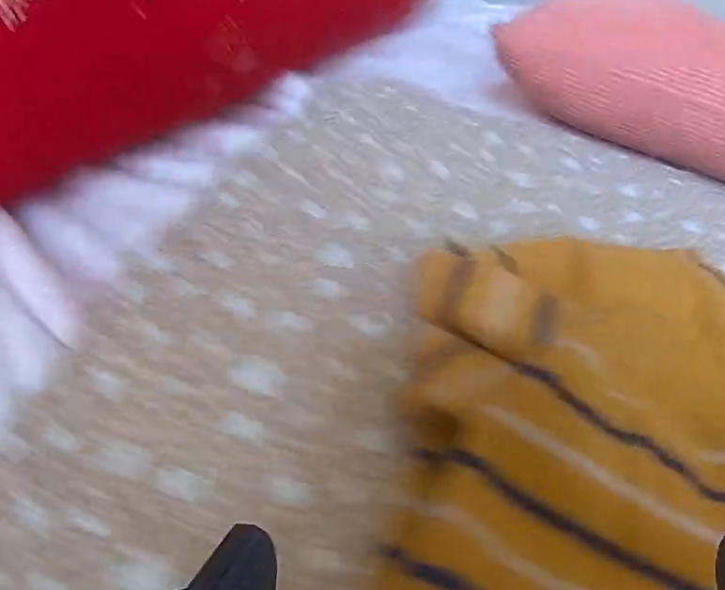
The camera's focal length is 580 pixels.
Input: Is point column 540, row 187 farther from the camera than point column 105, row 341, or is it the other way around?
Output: point column 540, row 187
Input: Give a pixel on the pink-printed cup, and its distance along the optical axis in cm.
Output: No pink-printed cup visible.
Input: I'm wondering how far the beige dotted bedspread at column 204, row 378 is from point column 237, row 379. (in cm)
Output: 1.4
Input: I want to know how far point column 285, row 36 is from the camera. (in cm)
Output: 45.5
